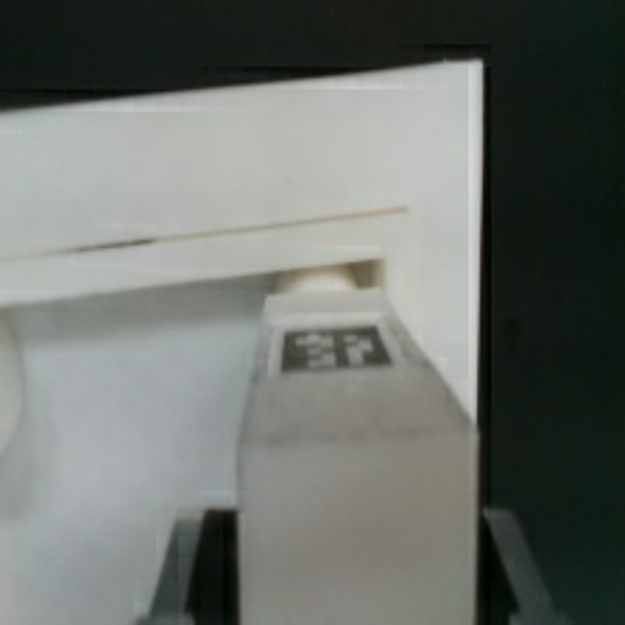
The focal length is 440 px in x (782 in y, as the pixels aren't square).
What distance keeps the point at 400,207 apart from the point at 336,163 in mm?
19

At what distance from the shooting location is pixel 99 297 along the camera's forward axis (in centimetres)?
14.7

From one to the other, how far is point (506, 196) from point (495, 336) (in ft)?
0.093

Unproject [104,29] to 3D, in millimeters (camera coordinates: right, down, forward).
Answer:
(-65, -48, 136)

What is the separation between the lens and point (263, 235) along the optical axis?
0.121 m

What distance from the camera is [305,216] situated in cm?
12.0

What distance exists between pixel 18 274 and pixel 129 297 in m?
0.034

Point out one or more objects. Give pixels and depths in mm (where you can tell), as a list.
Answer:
- white panel (196, 196): 118 mm
- leg (339, 347)

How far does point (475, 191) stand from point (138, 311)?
109 mm

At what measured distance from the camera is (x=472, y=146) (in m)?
0.121

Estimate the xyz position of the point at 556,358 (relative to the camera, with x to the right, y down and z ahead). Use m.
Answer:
(0.088, 0.011, 0.163)

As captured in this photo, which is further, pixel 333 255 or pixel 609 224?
pixel 609 224

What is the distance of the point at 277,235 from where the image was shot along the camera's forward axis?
0.399 feet

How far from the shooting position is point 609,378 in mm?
165

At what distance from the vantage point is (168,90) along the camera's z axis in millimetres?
139

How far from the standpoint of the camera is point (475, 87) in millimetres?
119

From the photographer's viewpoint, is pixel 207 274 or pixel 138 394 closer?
pixel 207 274

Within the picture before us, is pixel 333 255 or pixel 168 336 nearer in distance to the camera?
pixel 333 255
